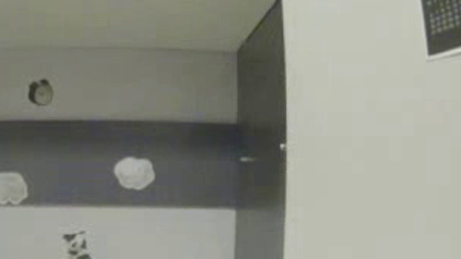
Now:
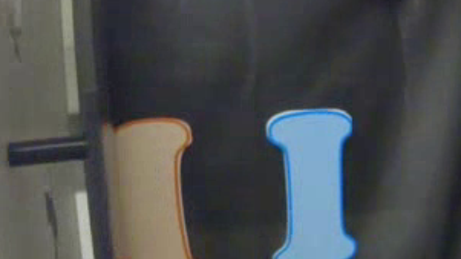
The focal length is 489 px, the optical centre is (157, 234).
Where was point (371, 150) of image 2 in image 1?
out of view
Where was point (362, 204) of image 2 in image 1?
hidden
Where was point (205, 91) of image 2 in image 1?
hidden
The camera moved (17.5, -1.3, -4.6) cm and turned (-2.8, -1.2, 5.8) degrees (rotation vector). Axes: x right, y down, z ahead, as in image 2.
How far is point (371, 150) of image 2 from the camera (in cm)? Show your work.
Match in image 1: out of view, so can't triangulate
Depth ≈ 75.2 cm
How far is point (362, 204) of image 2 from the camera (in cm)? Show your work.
Match in image 1: hidden, so can't triangulate
Depth ≈ 76.8 cm
